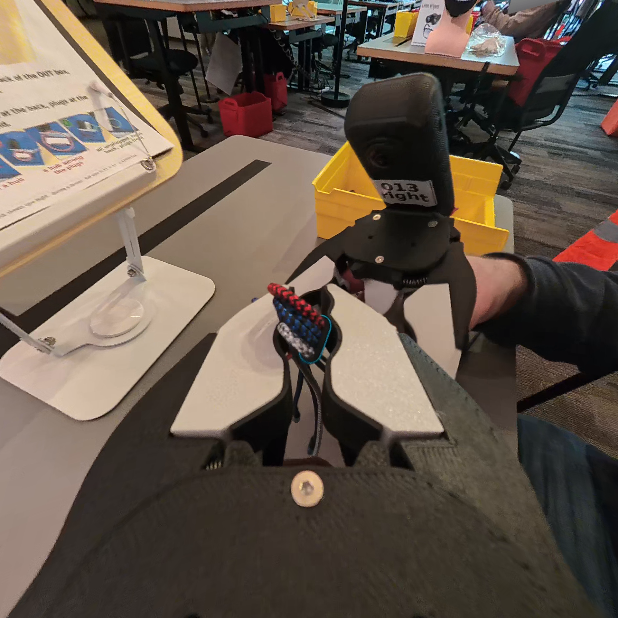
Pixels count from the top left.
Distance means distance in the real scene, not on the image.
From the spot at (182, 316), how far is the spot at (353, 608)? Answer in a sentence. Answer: A straight line from the spot at (182, 316) to the spot at (353, 608) would be 0.369 m long.
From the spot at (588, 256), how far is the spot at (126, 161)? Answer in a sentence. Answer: A straight line from the spot at (588, 256) to the spot at (126, 161) would be 1.509 m long.
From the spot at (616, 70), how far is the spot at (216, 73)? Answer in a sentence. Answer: A straight line from the spot at (616, 70) to the spot at (216, 73) would be 6.431 m long.
